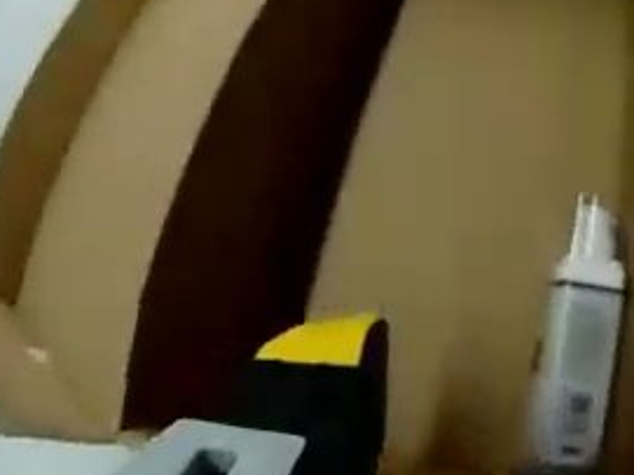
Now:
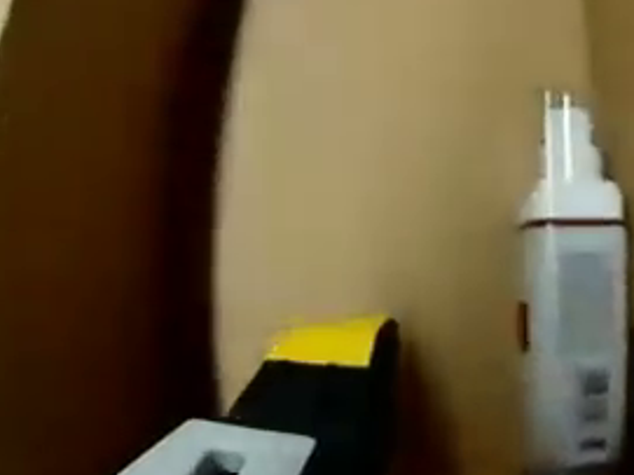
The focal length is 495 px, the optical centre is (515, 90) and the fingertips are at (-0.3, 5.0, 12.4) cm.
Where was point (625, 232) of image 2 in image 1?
[623, 299]
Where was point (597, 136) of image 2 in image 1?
[615, 229]
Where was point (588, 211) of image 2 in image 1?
[598, 280]
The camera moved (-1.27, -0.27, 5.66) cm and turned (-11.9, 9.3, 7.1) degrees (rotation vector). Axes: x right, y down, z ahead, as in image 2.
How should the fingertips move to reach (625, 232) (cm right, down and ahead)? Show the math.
Same point in image 1: (623, 299)
Lens distortion: too large to triangulate
Depth ≈ 14.5 cm
Right of the camera ≈ 3.4 cm
Down from the camera ≈ 4.4 cm
From the fingertips = (right, down, depth) - fingertips = (3.4, 4.4, 14.5) - (-0.3, 5.0, 12.4) = (3.7, -0.6, 2.1) cm
Between the fingers? no
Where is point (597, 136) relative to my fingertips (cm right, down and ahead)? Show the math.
Same point in image 1: (615, 229)
Lens distortion: too large to triangulate
Depth ≈ 17.0 cm
Right of the camera = (x - centre x) · depth / focal length = (597 - 515) · 17.0 / 495 = 2.8 cm
Down from the camera = (y - centre y) · depth / focal length = (136 - 90) · 17.0 / 495 = 1.6 cm
From the fingertips = (right, down, depth) - fingertips = (2.8, 1.6, 17.0) - (-0.3, 5.0, 12.4) = (3.1, -3.4, 4.6) cm
Between the fingers? no
